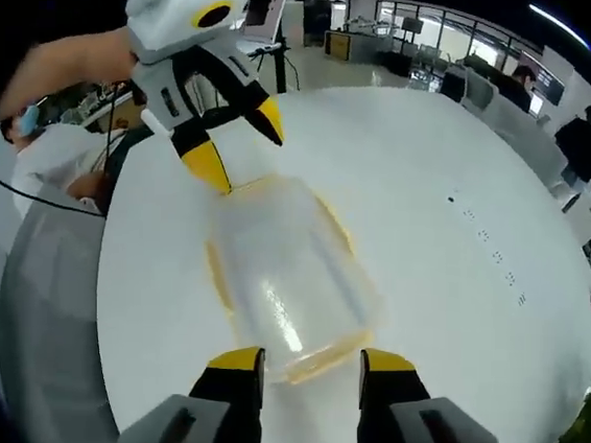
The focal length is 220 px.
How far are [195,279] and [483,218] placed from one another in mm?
453

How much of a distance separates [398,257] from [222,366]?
0.756ft

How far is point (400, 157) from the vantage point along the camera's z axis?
0.36m

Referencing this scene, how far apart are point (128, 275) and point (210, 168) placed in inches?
8.68

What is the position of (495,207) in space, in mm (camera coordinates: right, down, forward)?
(384, -41, 295)

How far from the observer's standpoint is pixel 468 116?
569 mm

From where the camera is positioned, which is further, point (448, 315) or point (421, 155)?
point (421, 155)

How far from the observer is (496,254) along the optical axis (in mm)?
236

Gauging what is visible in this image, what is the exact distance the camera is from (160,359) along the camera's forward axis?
17.6 cm

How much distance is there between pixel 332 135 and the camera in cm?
40.5

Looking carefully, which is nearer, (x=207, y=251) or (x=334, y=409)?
(x=334, y=409)

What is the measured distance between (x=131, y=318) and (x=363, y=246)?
12.35 inches

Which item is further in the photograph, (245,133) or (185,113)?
(245,133)

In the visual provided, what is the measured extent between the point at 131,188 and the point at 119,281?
21.0cm

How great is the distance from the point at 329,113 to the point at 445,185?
302mm

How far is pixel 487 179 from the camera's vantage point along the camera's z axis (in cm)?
34.5

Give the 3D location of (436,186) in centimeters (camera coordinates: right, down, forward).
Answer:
(24.2, -6.7, 32.0)

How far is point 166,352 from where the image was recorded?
0.18 m

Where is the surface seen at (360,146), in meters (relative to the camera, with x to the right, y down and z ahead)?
(0.119, -0.141, 0.381)

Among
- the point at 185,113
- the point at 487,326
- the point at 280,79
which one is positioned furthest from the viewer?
the point at 280,79

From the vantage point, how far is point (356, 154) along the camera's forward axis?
0.37 metres

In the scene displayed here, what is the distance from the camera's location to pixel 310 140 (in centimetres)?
39.4

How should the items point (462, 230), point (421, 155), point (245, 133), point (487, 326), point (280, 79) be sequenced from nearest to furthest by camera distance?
1. point (487, 326)
2. point (462, 230)
3. point (421, 155)
4. point (245, 133)
5. point (280, 79)
